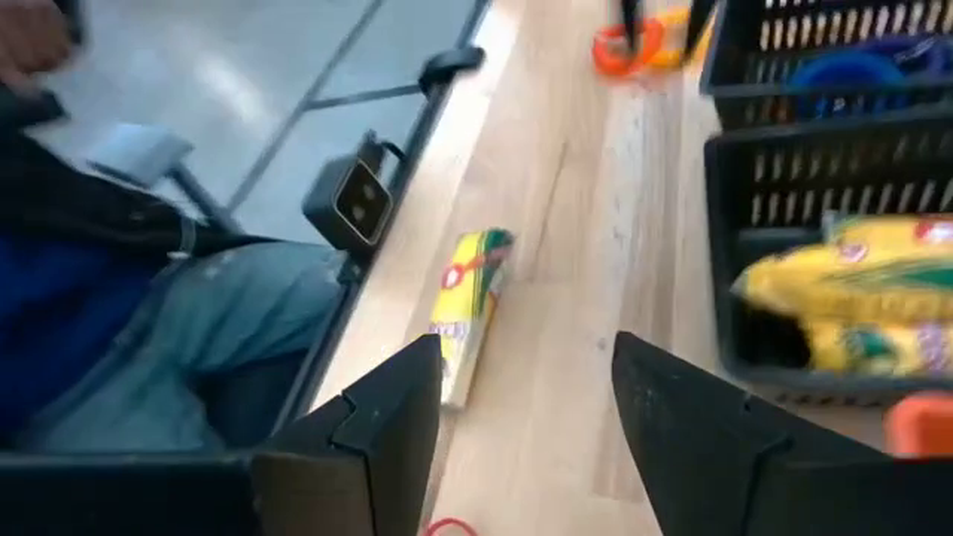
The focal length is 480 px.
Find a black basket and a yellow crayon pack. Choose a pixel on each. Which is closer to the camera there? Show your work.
Black basket: pixel (858, 166), depth ~ 19.6 cm
Yellow crayon pack: pixel (474, 273), depth ~ 24.4 cm
Comparison: 19.6 < 24.4
Closer: black basket
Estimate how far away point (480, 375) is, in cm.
24.3
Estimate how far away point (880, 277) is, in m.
0.160
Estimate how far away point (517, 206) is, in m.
0.303
